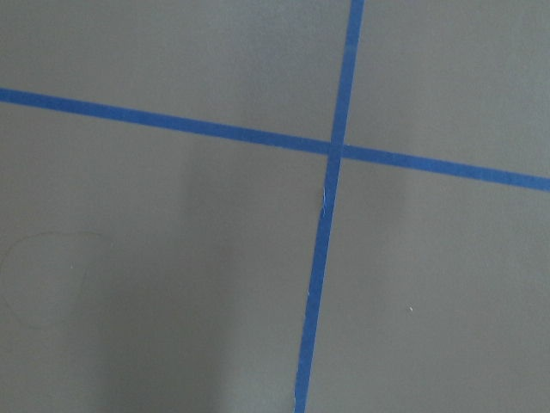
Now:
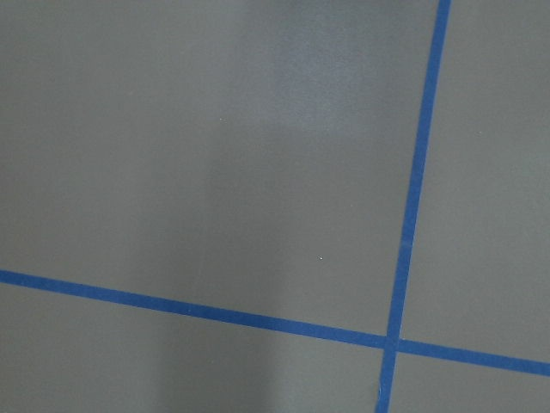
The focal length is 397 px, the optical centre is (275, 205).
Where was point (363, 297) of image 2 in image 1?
[307, 103]
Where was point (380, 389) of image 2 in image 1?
[324, 195]
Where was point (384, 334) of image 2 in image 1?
[329, 140]
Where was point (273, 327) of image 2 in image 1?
[215, 134]
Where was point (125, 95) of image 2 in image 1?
out of view
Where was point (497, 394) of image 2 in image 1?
[439, 198]
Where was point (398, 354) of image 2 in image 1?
[342, 160]
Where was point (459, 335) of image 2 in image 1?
[402, 141]
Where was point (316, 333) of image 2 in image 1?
[260, 140]
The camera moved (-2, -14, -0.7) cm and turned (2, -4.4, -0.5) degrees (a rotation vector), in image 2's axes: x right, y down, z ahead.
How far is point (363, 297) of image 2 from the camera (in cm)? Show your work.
Match in image 1: (307, 103)
Lens distortion: small
Corrected for the turn = (307, 103) rotated by (-2, 4.4, 0.5) degrees = (338, 117)
Parallax in y = 117 - 297 = -180 px
Pixels from centre = 117 - 205 = -88 px
Depth = (focal length × move down - pixels from centre × move ahead) / parallax = (397 × (-14) - (-88) × (-0.7)) / (-180) = (-5558 - 61.6) / (-180) = -5619.6 / (-180) = 31.2 cm
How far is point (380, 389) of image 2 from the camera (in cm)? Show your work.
Match in image 1: (324, 195)
Lens distortion: small
Corrected for the turn = (324, 195) rotated by (-2, 4.4, 0.5) degrees = (355, 209)
Parallax in y = 209 - 389 = -180 px
Pixels from centre = 209 - 205 = 4 px
Depth = (focal length × move down - pixels from centre × move ahead) / parallax = (397 × (-14) - 4 × (-0.7)) / (-180) = (-5558 - (-2.8)) / (-180) = -5555.2 / (-180) = 30.9 cm
